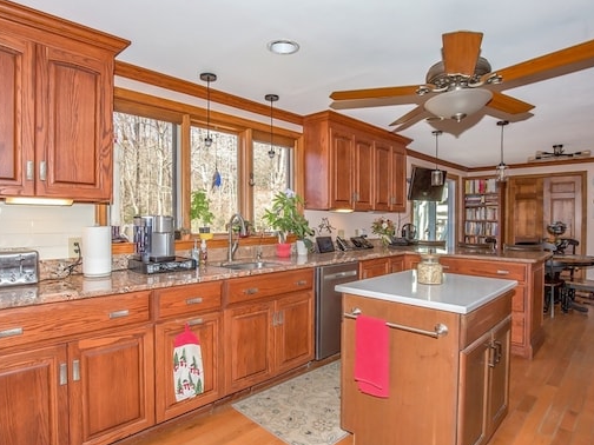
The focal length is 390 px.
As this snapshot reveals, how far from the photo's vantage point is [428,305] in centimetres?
178

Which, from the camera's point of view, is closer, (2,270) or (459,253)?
(2,270)

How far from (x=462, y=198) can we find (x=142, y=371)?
687 centimetres

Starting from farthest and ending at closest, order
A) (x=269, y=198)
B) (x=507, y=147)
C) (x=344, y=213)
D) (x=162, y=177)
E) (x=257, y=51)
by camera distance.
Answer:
(x=507, y=147)
(x=344, y=213)
(x=269, y=198)
(x=162, y=177)
(x=257, y=51)

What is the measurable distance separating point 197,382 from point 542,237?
674 centimetres

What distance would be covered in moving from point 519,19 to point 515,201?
19.6 feet

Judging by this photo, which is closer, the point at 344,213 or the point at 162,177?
the point at 162,177

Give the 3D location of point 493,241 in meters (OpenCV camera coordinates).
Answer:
(3.46, 0.34, 6.94)

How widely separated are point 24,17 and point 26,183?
2.79 feet

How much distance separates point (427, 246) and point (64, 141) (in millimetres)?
4320

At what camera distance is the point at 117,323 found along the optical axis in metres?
2.04

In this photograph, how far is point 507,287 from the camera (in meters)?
2.13

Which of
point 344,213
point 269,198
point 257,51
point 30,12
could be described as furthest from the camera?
point 344,213

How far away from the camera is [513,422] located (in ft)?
8.23

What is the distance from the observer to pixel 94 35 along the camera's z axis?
220 cm

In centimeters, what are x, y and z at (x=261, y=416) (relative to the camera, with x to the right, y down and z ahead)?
(-23, 126, 251)

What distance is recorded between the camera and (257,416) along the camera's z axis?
251cm

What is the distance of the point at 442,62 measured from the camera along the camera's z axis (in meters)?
1.98

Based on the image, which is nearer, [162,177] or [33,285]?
[33,285]

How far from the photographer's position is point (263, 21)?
211 cm

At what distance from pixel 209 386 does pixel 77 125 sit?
5.81 feet

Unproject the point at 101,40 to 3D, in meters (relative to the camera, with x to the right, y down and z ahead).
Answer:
(-1.14, -1.06, 2.24)

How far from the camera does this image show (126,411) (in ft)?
6.86
